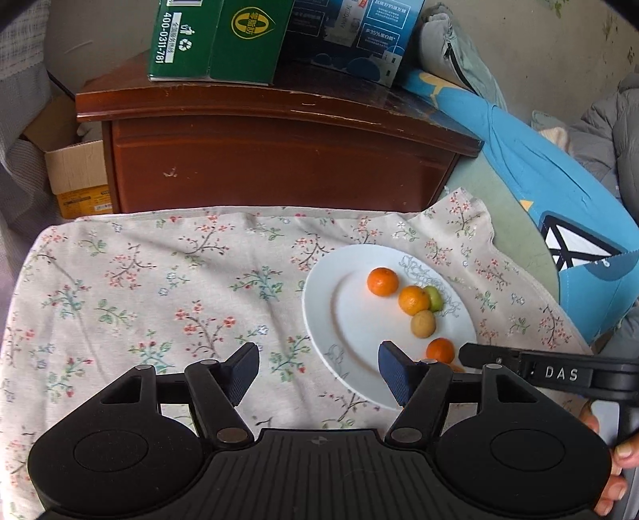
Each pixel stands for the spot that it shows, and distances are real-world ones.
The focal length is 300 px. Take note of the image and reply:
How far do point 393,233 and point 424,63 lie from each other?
13.69 inches

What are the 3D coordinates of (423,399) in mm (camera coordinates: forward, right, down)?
(76, 29, 35)

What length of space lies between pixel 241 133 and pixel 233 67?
0.072 m

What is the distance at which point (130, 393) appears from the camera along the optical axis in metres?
0.075

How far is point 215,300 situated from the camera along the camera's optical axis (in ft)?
0.868

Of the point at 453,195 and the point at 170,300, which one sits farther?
the point at 453,195

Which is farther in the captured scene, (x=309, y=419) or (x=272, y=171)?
(x=272, y=171)

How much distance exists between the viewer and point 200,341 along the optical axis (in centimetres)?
23.4

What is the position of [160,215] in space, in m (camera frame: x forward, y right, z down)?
(0.297, -0.181, -0.068)

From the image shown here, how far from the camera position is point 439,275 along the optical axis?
360mm

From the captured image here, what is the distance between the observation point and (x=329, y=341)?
257 mm

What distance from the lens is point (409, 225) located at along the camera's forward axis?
419mm

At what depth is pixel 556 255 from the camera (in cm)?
27.1

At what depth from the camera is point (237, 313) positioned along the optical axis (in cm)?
26.3

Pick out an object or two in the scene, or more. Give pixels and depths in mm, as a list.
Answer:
- green carton (215, 35): 173 mm
- brown wooden cabinet (280, 161): 305 mm
- cardboard box (75, 175): 309 mm
- brown kiwi (423, 324): 285 mm
- blue cushion (560, 187): 259 mm
- white plate (343, 304): 300 mm

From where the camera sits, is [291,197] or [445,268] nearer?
[291,197]

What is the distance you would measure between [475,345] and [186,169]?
311 mm

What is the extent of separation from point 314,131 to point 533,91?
0.989 metres
